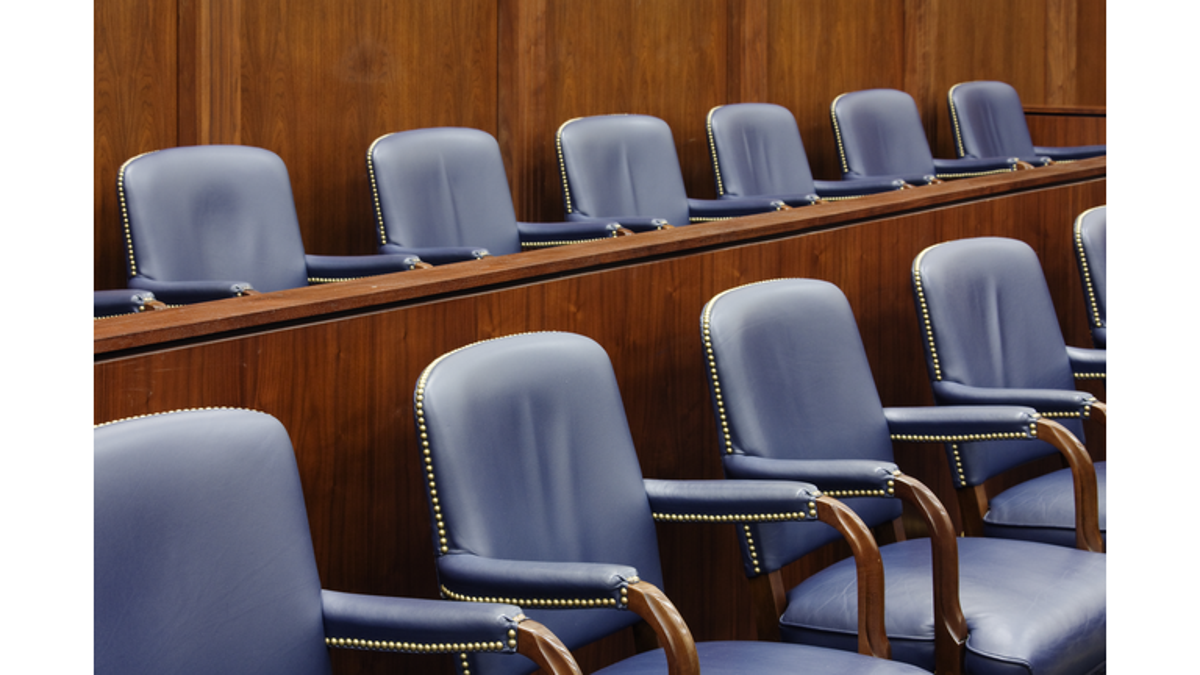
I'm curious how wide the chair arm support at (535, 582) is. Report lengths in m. The chair arm support at (535, 582) is approximately 0.08 m in width.
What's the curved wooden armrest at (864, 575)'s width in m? The curved wooden armrest at (864, 575) is roughly 0.05 m across.
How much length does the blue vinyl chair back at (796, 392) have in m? The length of the blue vinyl chair back at (796, 392) is about 0.57 m.
